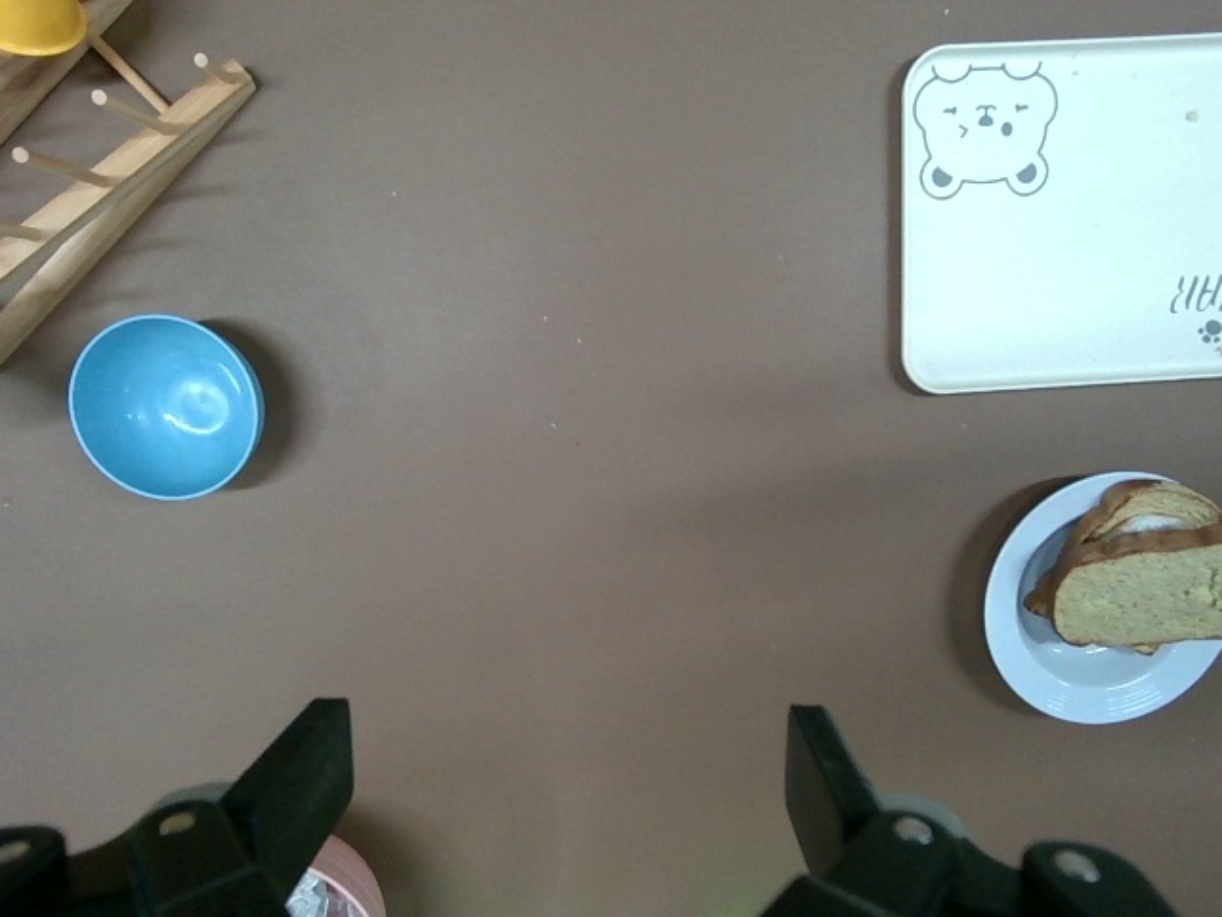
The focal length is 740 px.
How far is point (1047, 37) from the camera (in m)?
0.574
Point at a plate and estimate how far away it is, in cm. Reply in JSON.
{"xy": [1062, 190], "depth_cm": 59.1}
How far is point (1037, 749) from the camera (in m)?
0.669
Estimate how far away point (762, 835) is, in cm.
66.9
